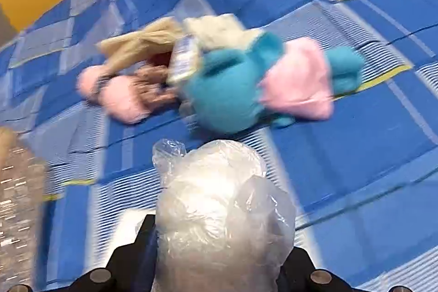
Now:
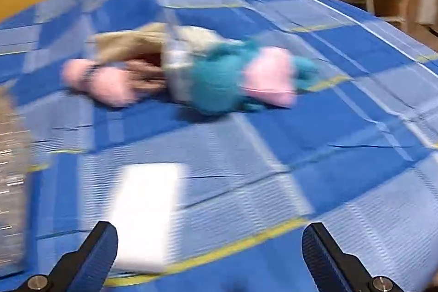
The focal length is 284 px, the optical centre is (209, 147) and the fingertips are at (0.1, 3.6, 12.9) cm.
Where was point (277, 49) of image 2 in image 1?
[308, 41]
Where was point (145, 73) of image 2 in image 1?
[159, 78]
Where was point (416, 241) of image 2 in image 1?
out of view
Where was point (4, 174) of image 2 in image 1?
[11, 223]
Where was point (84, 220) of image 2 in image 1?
[87, 265]
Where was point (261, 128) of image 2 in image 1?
[290, 155]
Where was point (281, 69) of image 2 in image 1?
[312, 70]
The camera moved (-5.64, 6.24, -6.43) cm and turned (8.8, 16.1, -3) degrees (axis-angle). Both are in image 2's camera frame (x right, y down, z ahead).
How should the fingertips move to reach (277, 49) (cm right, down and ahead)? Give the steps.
In image 1: (308, 41)
Lens distortion: noticeable, but triangulation still works here
Without the rotation = (308, 41) rotated by (-8.8, -16.1, 3) degrees = (226, 96)
Shift in x = 226 − 277 = -51 px
Pixels from centre = 226 − 209 = 17 px
Depth = (focal length × move right − pixels from centre × move ahead) ÷ shift = (284 × (-5.64) − 17 × (-6.43)) ÷ (-51) = (-1601.76 − (-109.31)) ÷ (-51) = -1492.45 ÷ (-51) = 29.3 cm
Right of the camera ≈ 7.5 cm
Down from the camera ≈ -10.8 cm
Offset = (right, down, depth) − fingertips = (7.5, -10.8, 29.3) − (0.1, 3.6, 12.9) = (7.4, -14.4, 16.4) cm
If I closed now, would that point be between the fingertips? no
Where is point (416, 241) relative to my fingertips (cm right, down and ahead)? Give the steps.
In image 1: out of view, so can't triangulate
Estimated depth ≈ 18.7 cm
Right of the camera ≈ 18.0 cm
Down from the camera ≈ 8.2 cm
Offset = (right, down, depth) − fingertips = (18.0, 8.2, 18.7) − (0.1, 3.6, 12.9) = (17.9, 4.6, 5.8) cm
If I closed now, would that point be between the fingertips? no
